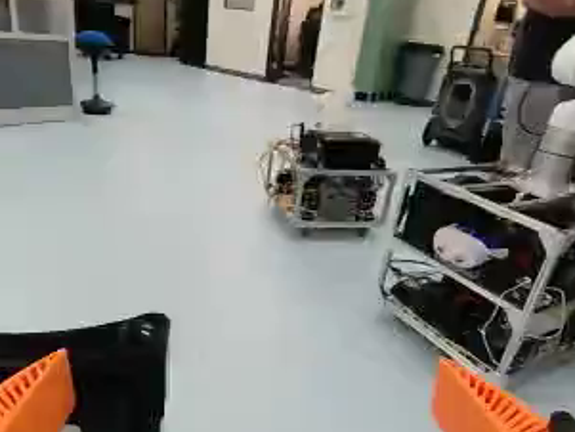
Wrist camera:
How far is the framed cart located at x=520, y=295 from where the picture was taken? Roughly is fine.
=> 1.3 m.
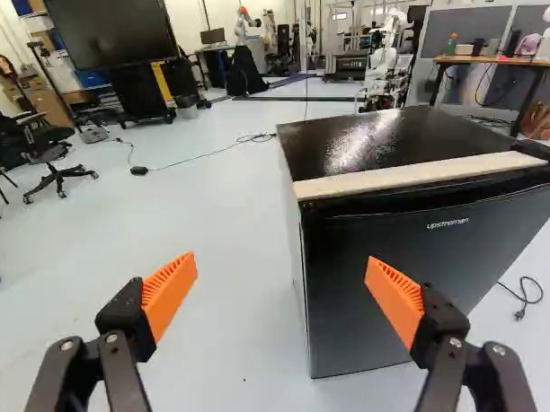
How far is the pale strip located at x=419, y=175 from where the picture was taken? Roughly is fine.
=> 0.3 m.
